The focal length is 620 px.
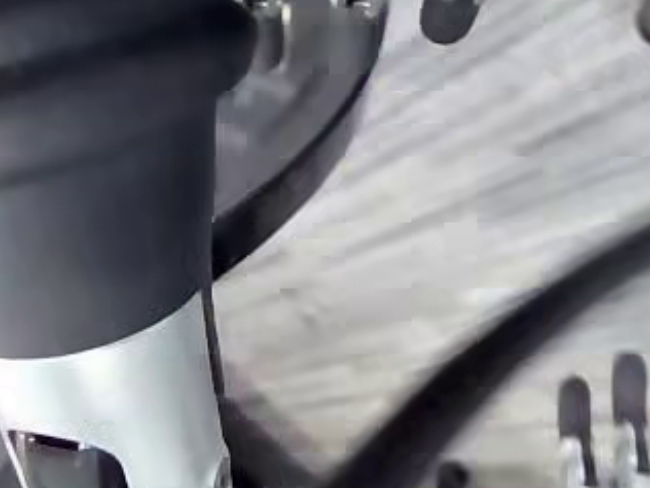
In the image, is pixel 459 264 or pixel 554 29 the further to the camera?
pixel 459 264

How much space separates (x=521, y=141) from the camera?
0.700 m

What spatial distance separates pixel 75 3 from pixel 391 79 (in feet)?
2.285

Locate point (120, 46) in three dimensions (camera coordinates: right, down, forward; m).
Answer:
(-0.017, -0.016, 0.049)

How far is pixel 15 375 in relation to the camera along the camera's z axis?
2.43 inches

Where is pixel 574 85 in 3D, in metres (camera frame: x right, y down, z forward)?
(0.247, -0.159, 0.635)

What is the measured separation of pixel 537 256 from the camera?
0.792 m

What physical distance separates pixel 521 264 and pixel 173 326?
79.2 centimetres

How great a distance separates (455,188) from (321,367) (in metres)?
0.513

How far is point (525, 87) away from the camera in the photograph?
2.158 ft

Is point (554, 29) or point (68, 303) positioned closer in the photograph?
point (68, 303)

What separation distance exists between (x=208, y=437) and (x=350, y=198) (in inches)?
31.07

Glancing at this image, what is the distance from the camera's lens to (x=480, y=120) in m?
0.702

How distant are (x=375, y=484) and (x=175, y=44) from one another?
47 mm

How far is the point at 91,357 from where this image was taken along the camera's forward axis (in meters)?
0.061

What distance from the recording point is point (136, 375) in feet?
0.211

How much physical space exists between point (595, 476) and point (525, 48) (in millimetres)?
470

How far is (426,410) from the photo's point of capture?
0.078 meters

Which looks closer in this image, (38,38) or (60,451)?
(38,38)

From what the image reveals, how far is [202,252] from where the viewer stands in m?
0.068

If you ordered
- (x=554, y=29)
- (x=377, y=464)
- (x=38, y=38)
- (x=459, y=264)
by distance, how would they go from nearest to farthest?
(x=38, y=38) < (x=377, y=464) < (x=554, y=29) < (x=459, y=264)

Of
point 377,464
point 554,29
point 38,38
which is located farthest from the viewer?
point 554,29

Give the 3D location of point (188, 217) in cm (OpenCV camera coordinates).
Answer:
(-1.4, -0.3, 6.2)
